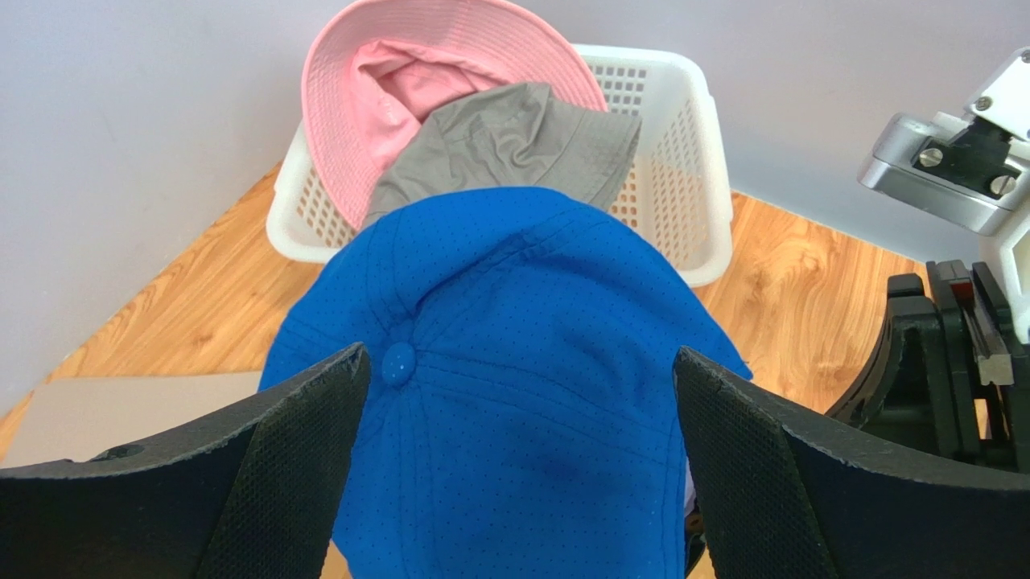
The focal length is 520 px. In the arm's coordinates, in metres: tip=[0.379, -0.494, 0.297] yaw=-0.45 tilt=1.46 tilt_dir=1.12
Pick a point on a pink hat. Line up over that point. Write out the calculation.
Pink hat: pixel (405, 55)
Going straight down, the gripper lands at: (527, 530)
Gap right in the picture ≈ -0.111 m
Gap up in the picture ≈ 0.377 m
Picture right, in the arm's axes = (cos(yaw), sin(yaw)) = (cos(-0.45), sin(-0.45)) = (0.900, -0.435)
Picture up, in the arm's axes = (-sin(yaw), cos(yaw)) = (0.435, 0.900)
Move = gap right · picture right + gap up · picture up = -0.111 · (0.900, -0.435) + 0.377 · (0.435, 0.900) = (0.064, 0.388) m
Goal = tip + move = (0.379, -0.494) + (0.064, 0.388) = (0.443, -0.106) m
Length of the move = √(0.064² + 0.388²) = 0.393 m
Lined up before moving (within 0.02 m)? 0.393 ≥ 0.02, so no
